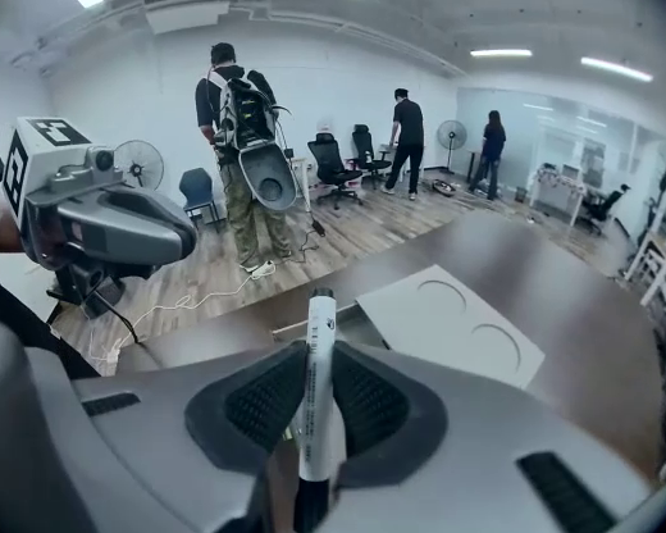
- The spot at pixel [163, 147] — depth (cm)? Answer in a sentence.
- From where the picture was taken, the spot at pixel [163, 147] is about 188.5 cm away.
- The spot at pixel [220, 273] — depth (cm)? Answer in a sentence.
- From where the picture was taken, the spot at pixel [220, 273] is about 159.1 cm away.
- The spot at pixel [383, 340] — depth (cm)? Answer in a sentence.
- From where the picture was taken, the spot at pixel [383, 340] is about 24.1 cm away.
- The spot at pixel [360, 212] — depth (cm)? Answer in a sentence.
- From where the picture was taken, the spot at pixel [360, 212] is about 247.7 cm away.
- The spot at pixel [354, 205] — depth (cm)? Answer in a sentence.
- From where the picture was taken, the spot at pixel [354, 205] is about 266.1 cm away.
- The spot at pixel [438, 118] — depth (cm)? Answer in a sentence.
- From where the picture was taken, the spot at pixel [438, 118] is about 356.4 cm away.
